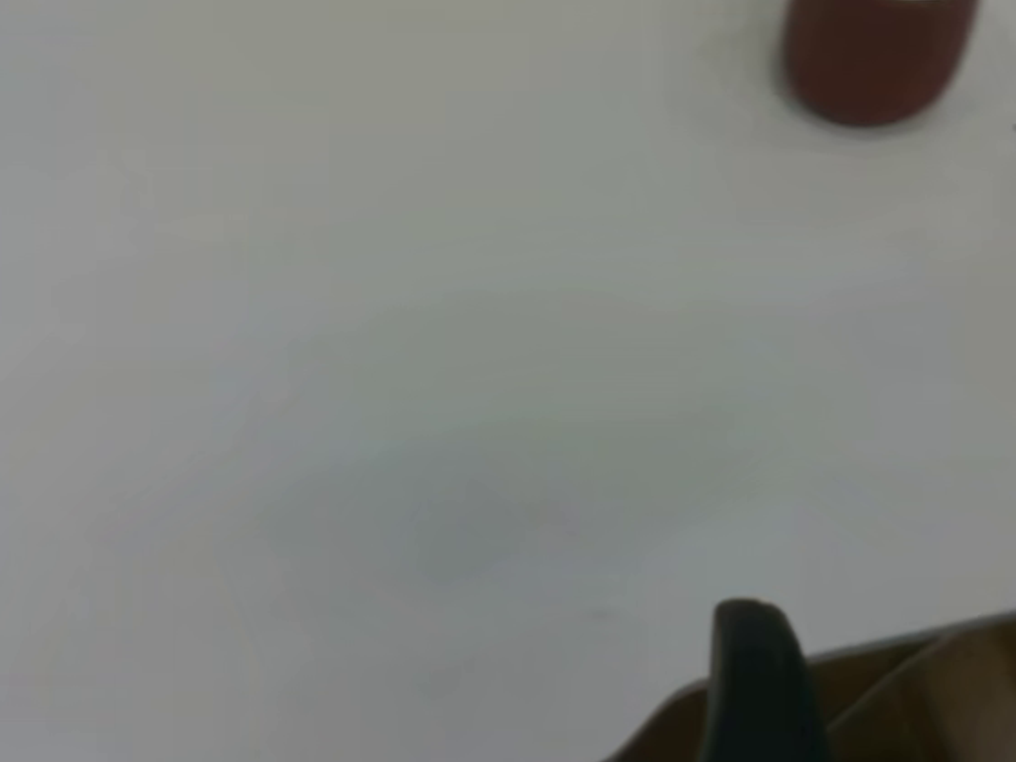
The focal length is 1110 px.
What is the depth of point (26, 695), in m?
0.44
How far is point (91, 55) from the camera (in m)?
0.58
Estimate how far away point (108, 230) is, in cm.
53.7
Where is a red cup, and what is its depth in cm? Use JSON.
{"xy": [880, 50], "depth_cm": 52.1}
